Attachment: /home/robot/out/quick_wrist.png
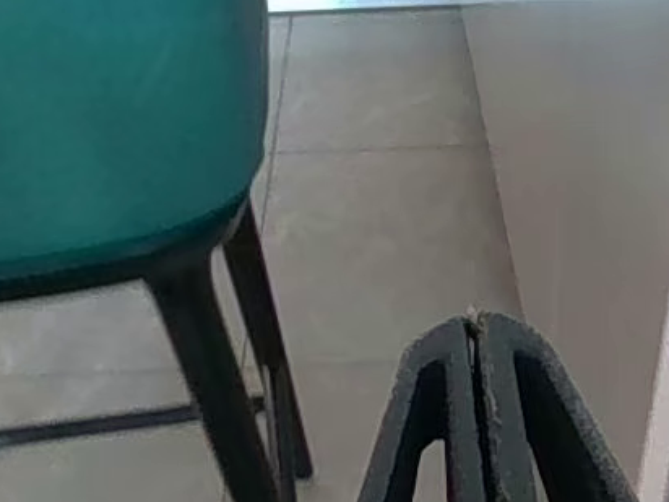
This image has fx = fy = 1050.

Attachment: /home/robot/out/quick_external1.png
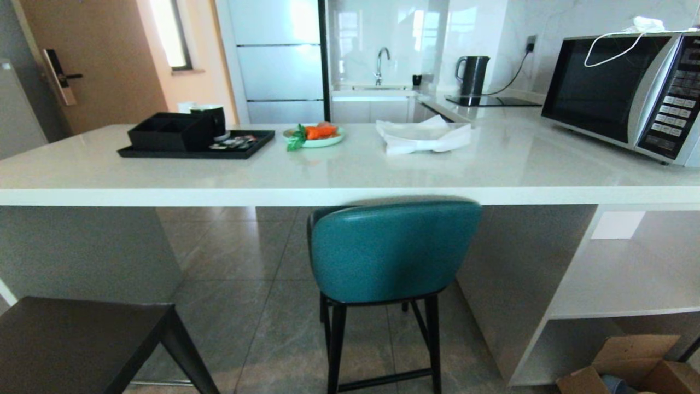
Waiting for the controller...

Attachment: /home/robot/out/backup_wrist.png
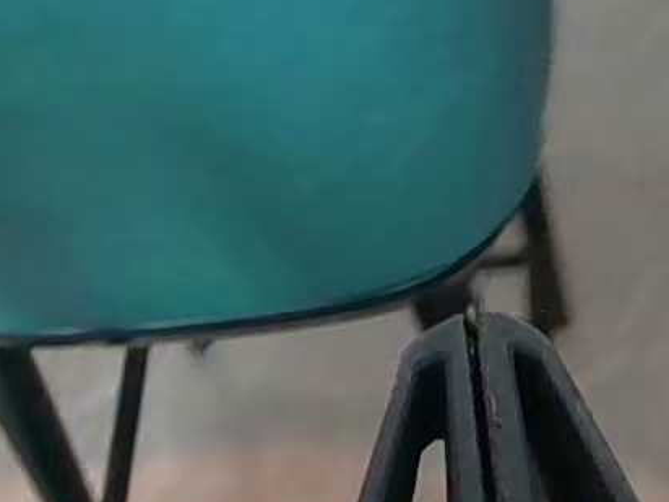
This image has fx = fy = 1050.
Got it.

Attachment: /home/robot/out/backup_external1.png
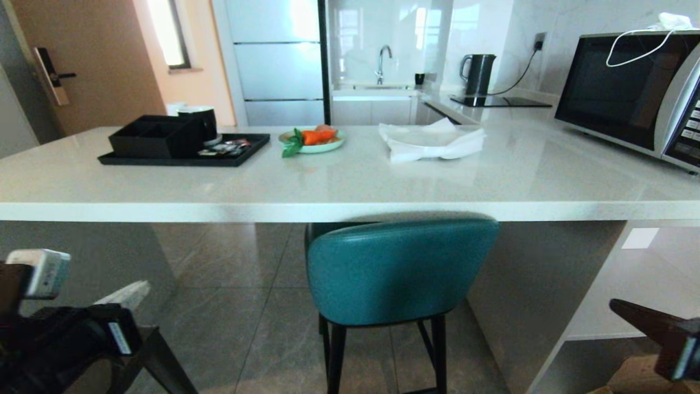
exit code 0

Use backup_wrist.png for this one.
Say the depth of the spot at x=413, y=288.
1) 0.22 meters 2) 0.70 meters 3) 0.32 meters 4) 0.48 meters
4) 0.48 meters
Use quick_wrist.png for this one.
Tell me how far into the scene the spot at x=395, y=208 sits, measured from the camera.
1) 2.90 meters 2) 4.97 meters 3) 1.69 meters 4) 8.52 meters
3) 1.69 meters
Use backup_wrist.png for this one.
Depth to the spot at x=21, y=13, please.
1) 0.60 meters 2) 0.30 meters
2) 0.30 meters
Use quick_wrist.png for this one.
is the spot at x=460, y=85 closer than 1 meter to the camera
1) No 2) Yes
1) No
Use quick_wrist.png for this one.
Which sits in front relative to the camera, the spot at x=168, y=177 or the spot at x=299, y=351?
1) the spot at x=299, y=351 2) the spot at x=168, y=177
2) the spot at x=168, y=177
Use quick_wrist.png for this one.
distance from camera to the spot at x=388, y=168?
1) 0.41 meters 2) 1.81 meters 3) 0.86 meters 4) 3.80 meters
2) 1.81 meters
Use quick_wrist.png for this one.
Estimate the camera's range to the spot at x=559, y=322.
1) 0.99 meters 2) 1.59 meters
1) 0.99 meters
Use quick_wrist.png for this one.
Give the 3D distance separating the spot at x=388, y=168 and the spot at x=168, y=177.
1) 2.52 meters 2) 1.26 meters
2) 1.26 meters
